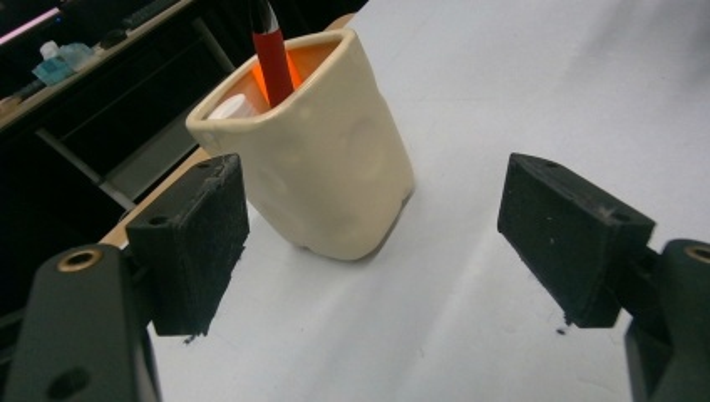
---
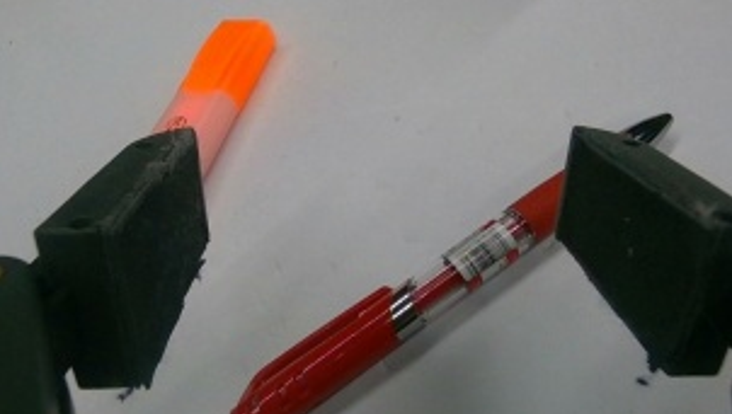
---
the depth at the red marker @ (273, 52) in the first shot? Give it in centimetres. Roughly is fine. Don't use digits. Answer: fourteen centimetres
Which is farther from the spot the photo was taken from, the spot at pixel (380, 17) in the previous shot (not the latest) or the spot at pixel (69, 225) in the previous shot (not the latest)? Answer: the spot at pixel (69, 225) in the previous shot (not the latest)
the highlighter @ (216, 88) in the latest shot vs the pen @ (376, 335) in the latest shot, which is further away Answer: the highlighter
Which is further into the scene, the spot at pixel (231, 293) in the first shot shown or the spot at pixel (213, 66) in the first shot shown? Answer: the spot at pixel (213, 66) in the first shot shown
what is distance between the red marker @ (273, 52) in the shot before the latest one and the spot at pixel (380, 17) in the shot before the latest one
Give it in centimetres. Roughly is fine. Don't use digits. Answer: forty-two centimetres
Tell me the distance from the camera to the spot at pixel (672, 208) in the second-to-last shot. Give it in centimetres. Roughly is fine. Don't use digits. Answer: seventeen centimetres
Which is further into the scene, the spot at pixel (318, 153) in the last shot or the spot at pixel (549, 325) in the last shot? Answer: the spot at pixel (318, 153) in the last shot
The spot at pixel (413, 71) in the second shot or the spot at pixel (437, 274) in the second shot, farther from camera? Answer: the spot at pixel (413, 71) in the second shot
